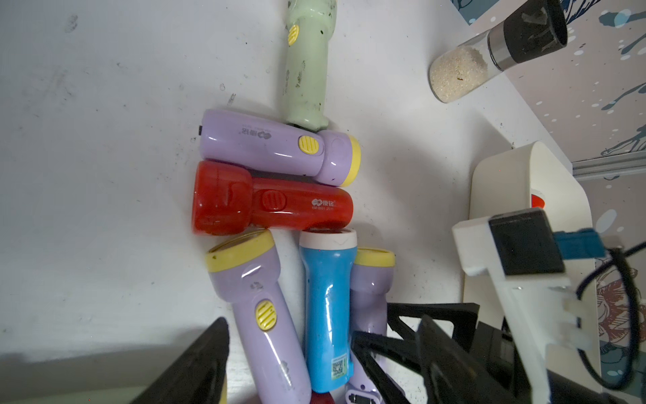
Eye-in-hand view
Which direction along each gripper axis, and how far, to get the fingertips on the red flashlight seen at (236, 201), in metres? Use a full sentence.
For the tool tip to get to the red flashlight seen at (236, 201), move it 0.052m left, 0.023m up and 0.061m forward.
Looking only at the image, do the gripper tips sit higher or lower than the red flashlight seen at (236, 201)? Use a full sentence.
In the image, the gripper tips appear lower than the red flashlight seen at (236, 201).
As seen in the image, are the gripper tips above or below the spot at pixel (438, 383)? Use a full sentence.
In the image, the gripper tips are above the spot at pixel (438, 383).
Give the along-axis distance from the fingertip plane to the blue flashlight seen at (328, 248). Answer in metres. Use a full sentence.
The blue flashlight seen at (328, 248) lies ahead of the gripper tips, along the gripper axis, by 0.072m.
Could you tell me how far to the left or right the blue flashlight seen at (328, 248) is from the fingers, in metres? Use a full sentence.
Compared with the fingertips, the blue flashlight seen at (328, 248) sits off to the side by 0.005m right.
